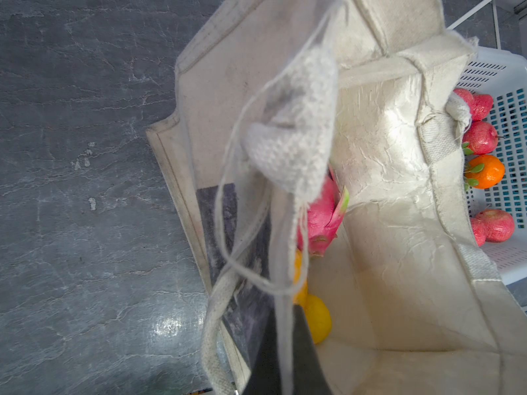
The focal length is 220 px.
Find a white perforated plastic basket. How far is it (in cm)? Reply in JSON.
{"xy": [500, 74], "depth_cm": 41.9}
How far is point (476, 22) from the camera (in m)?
0.542
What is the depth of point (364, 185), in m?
0.284
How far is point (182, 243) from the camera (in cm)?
29.7
